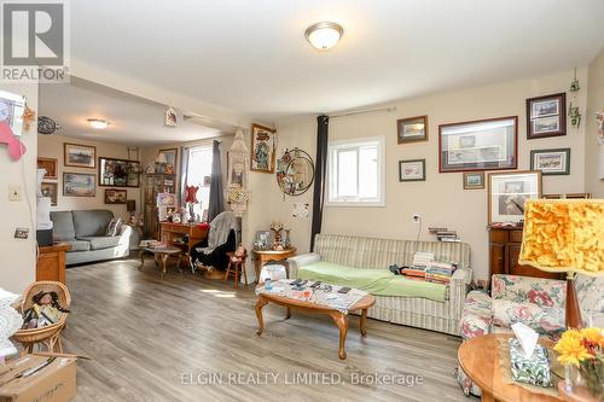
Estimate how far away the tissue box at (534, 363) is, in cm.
118.8
